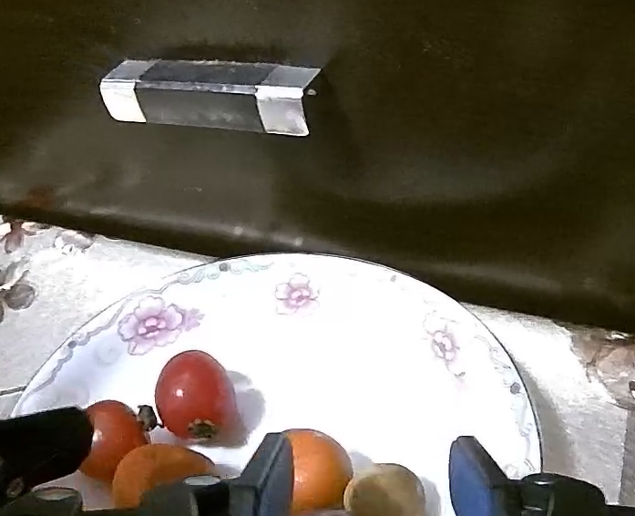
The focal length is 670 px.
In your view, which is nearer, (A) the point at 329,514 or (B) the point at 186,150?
(A) the point at 329,514

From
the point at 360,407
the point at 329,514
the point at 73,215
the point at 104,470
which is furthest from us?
the point at 73,215

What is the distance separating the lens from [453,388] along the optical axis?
0.23 metres

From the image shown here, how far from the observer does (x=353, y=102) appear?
0.24 metres

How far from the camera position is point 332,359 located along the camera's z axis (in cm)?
25.2

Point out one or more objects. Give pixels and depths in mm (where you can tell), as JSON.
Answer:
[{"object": "tan longan", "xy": [385, 499], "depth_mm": 189}, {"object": "clear handle", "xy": [212, 97]}, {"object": "white floral plate", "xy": [363, 318], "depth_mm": 254}]

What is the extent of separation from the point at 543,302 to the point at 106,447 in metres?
0.18

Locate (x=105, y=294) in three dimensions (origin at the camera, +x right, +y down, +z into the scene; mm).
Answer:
(-100, 16, 307)

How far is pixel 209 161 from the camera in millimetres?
285

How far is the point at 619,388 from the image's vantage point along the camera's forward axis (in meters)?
0.23

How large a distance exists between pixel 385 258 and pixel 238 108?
9.0cm

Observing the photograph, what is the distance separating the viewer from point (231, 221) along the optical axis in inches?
11.84

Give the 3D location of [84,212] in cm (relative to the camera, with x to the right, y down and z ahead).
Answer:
(-12.2, -2.4, 33.9)

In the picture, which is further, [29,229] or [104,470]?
[29,229]

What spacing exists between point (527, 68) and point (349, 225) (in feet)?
0.33

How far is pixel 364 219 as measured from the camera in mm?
272

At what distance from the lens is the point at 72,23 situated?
262mm

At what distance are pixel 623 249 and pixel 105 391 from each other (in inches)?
7.98
